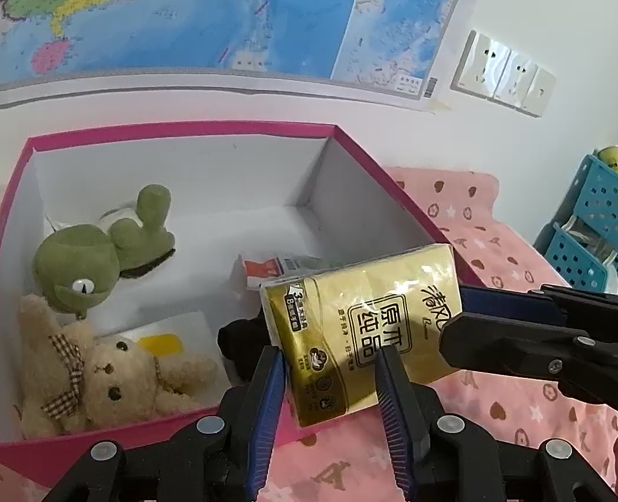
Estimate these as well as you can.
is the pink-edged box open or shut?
It's open at the top.

How far does the camera sit from the yellow tissue pack seen at x=366, y=326? (in cm) Round it. Write numbers in words.
twelve centimetres

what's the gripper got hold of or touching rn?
a gold packet with Chinese writing

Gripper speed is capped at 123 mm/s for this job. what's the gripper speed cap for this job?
The gripper speed is capped at 123 mm/s.

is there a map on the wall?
Yes, there's a map on the wall at the top of the view.

